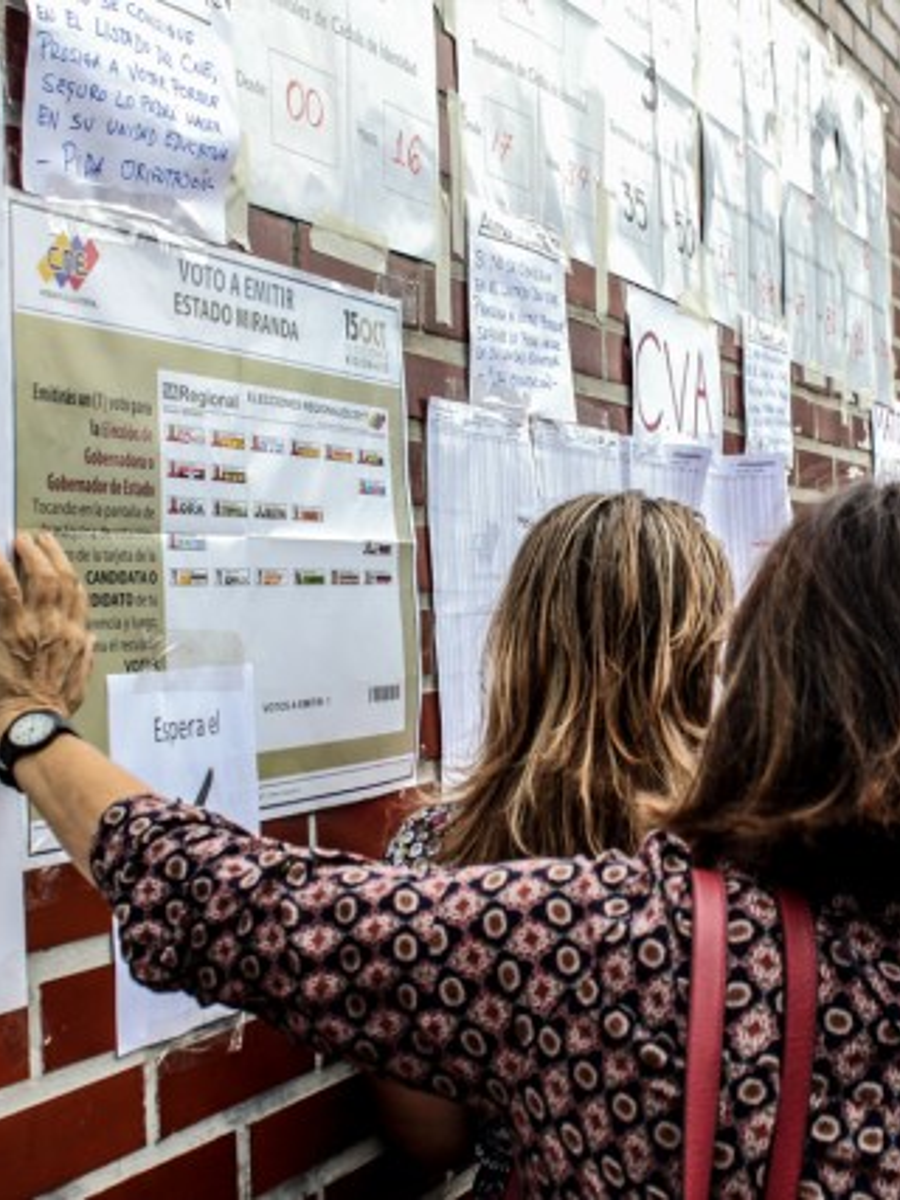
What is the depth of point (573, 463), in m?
2.492
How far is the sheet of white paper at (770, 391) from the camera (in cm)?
327.5
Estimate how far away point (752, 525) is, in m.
3.133
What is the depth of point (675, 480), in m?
2.833
